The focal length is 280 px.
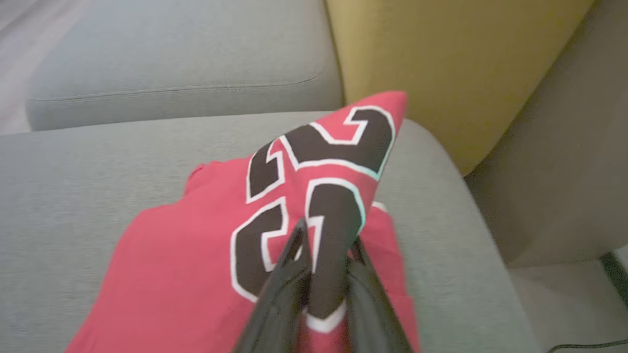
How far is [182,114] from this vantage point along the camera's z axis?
0.468 meters

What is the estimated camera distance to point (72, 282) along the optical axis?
219 millimetres

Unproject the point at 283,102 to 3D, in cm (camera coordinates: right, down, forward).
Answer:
(-4.9, -12.0, 47.5)

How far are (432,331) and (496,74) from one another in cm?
36.5

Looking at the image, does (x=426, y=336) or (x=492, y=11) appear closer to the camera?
(x=426, y=336)

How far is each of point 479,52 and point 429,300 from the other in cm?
32.9

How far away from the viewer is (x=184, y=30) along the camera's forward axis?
1.826ft

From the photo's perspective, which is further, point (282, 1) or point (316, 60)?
point (282, 1)

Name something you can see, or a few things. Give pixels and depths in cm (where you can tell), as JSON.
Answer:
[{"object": "garment", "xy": [182, 248]}, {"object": "yellow backrest", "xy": [456, 48], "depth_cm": 37.1}]

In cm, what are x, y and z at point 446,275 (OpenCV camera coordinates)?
(11.6, 8.6, 23.7)

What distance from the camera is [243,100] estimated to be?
0.468 m

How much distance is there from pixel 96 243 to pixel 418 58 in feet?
1.376

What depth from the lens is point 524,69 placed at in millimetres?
394

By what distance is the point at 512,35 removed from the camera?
35.7 cm

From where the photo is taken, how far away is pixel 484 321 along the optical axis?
0.212 metres

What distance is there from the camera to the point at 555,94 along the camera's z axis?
1.426 feet

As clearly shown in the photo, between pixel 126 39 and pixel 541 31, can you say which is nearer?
pixel 541 31

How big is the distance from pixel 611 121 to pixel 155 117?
66.1 centimetres
